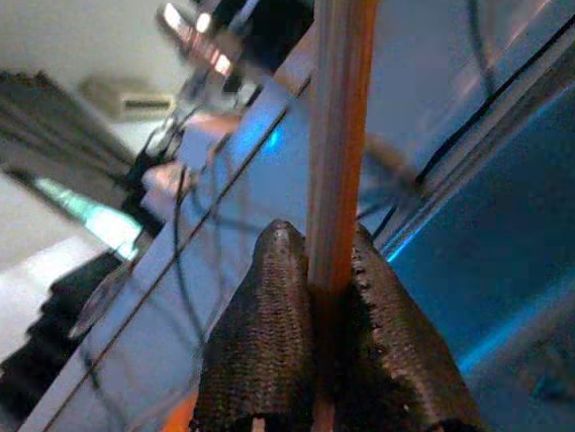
[request] How far away from the viewer does the surface at (x=165, y=248) sit, in cm? Number only.
[reply] 57.7
[request] The surface at (x=373, y=7) and the surface at (x=440, y=107): how much farther off is the second one, in cm? Number only.
[reply] 43.3
[request] Which is the closer of the two, the surface at (x=269, y=172) or the surface at (x=319, y=133)?
[reply] surface at (x=319, y=133)
[request] Give me the range from the camera to the surface at (x=564, y=1). (in cm) Number only.
[reply] 44.3
